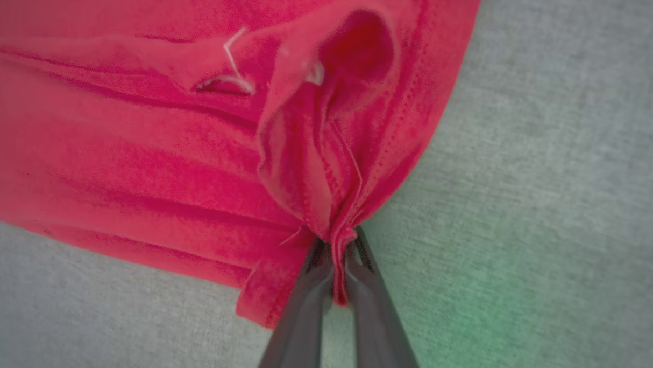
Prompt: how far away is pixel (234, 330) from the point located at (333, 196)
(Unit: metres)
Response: 0.068

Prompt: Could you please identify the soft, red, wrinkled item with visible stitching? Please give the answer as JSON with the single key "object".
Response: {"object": "piece of red fabric, possibly a garment"}

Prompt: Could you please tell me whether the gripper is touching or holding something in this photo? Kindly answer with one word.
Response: Yes

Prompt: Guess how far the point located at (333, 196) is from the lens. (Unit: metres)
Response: 0.086

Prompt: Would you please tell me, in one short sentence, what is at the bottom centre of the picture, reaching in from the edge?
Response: It is the dark grey jaws of a gripper.

